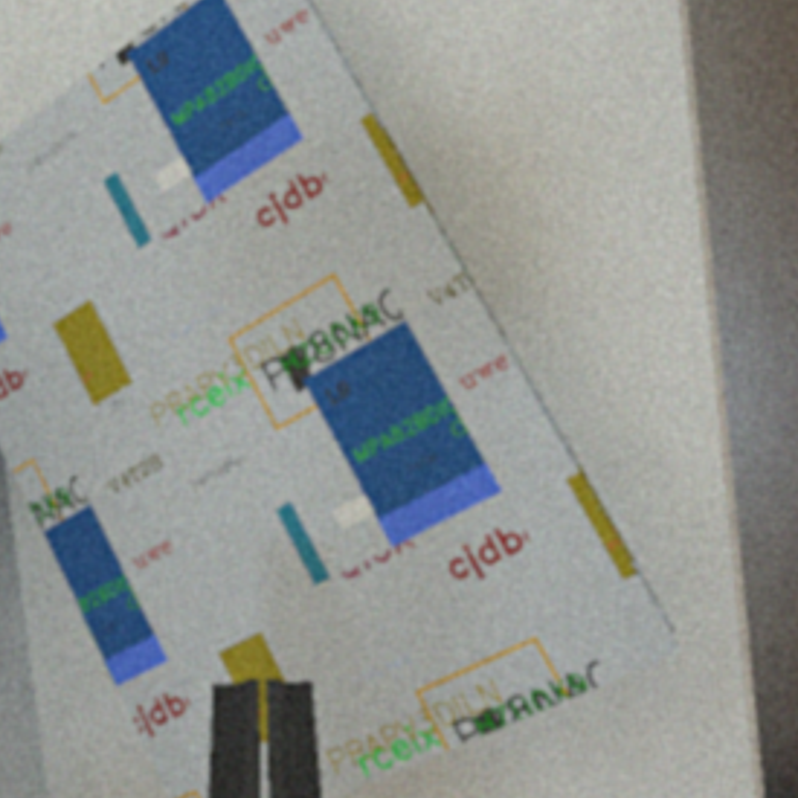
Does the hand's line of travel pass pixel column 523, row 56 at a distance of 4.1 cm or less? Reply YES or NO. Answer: NO.
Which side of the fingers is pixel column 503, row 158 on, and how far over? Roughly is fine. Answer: 6 cm right.
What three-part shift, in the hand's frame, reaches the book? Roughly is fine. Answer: 0 cm right, 0 cm up, 10 cm forward.
